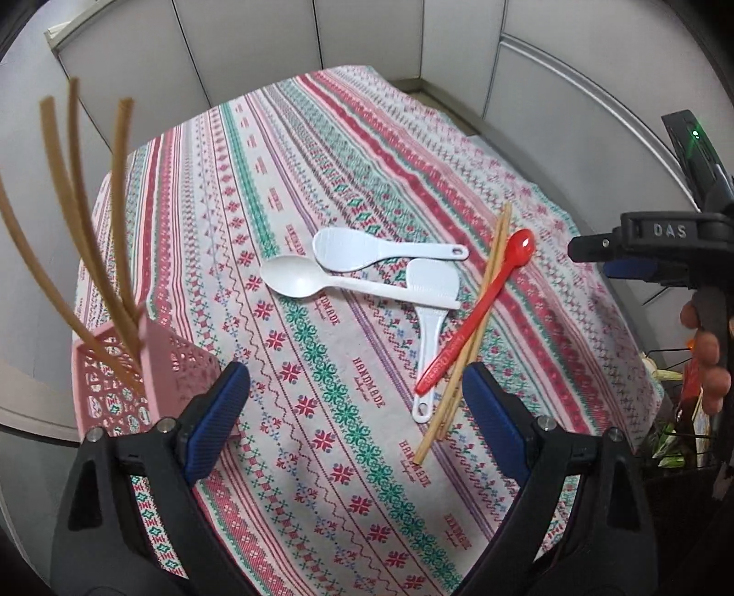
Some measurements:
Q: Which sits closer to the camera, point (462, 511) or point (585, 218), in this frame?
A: point (462, 511)
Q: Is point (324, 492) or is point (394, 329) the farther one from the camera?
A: point (394, 329)
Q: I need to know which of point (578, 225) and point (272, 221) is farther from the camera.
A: point (578, 225)
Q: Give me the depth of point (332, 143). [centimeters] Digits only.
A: 32.8
